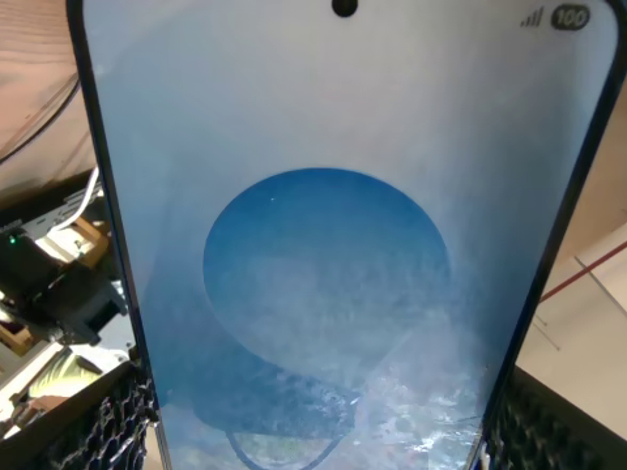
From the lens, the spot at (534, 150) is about 6.3 centimetres away.
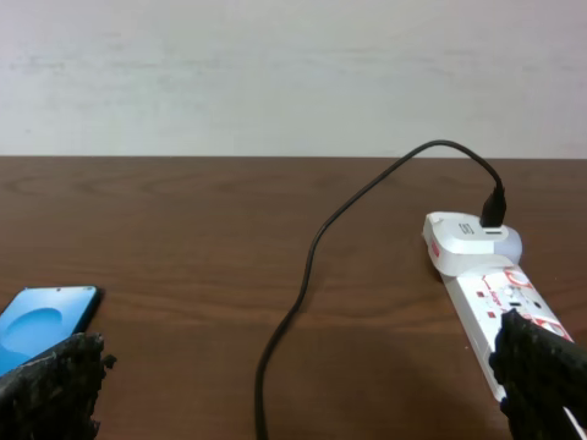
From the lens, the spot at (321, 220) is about 46.0 centimetres away.
